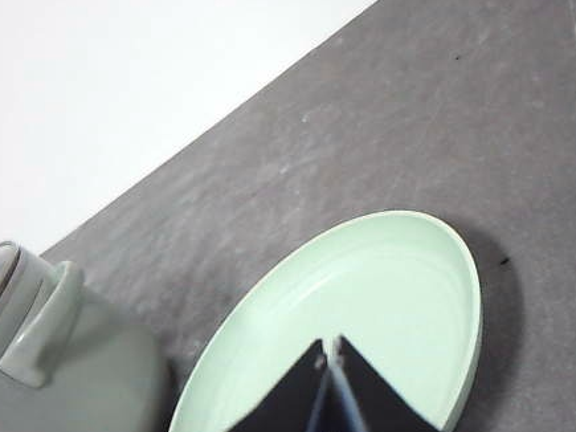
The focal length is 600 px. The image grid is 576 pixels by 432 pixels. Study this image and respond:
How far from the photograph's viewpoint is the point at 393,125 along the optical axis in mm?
477

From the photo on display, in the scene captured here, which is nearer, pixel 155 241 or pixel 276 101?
pixel 155 241

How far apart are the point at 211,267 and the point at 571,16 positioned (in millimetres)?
346

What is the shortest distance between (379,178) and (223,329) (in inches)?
6.12

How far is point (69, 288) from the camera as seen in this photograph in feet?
1.071

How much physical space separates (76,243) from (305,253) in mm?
680

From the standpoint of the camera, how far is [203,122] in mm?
874

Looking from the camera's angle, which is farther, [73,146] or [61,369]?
[73,146]

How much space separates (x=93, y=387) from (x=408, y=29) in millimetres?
445

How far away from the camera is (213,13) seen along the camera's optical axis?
0.776 m

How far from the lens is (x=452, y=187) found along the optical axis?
36.2 cm

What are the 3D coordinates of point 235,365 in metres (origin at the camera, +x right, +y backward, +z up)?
(-0.033, -0.373, -0.093)

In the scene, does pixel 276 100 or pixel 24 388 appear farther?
pixel 276 100

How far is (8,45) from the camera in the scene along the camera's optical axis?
0.843 meters

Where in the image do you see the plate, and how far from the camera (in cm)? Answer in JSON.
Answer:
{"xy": [407, 286], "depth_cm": 31.7}

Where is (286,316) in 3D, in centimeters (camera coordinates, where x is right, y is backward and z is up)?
(-0.1, -37.7, -6.4)

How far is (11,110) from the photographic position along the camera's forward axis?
2.963 feet

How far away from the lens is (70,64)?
84.6 centimetres
